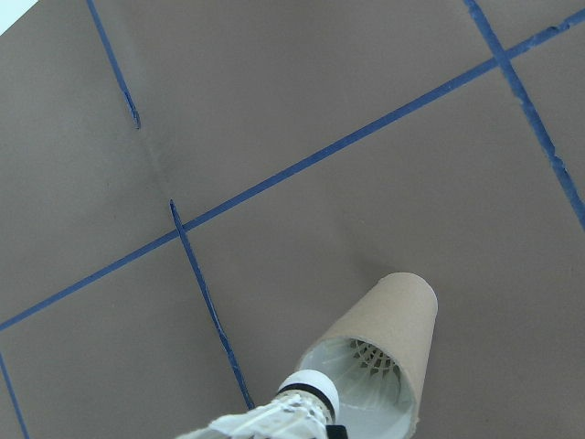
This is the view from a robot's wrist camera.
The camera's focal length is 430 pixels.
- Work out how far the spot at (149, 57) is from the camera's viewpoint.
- ~54.7 cm
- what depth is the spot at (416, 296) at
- ~36.0 cm
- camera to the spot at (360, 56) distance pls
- ~44.9 cm
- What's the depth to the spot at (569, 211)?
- ~38.5 cm
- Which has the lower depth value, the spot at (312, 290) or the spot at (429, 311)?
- the spot at (429, 311)
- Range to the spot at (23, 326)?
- ~64.9 cm
